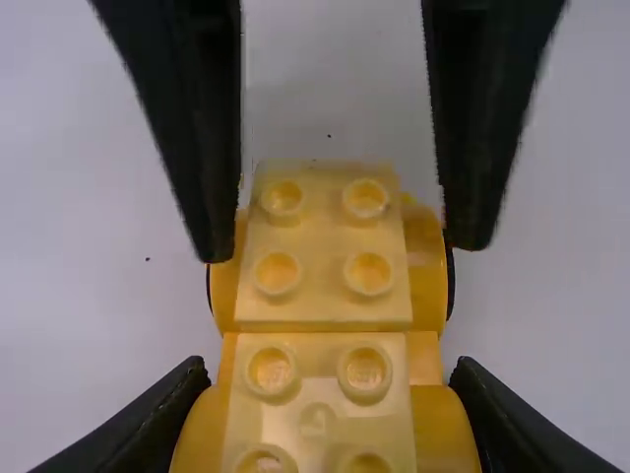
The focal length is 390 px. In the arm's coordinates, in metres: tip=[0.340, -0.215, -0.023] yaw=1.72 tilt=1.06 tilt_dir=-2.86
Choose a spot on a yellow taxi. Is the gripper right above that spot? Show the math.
Yellow taxi: pixel (324, 304)
Where the gripper would land: (325, 379)
Gap right in the image ~ 0.007 m
Gap up in the image ~ 0.006 m
Image right, in the arm's axes = (cos(yaw), sin(yaw)) = (cos(1.72), sin(1.72)) = (-0.149, 0.989)
Image up, in the arm's axes = (-sin(yaw), cos(yaw)) = (-0.989, -0.149)
Move = gap right * image right + gap up * image up = 0.007 * (-0.149, 0.989) + 0.006 * (-0.989, -0.149) = (-0.007, 0.006) m
Goal = tip + move = (0.340, -0.215) + (-0.007, 0.006) = (0.333, -0.209) m
Distance to move = sqrt((-0.007)**2 + 0.006**2) = 0.009 m
Lined up (within 0.02 m)? 0.009 < 0.02, so yes
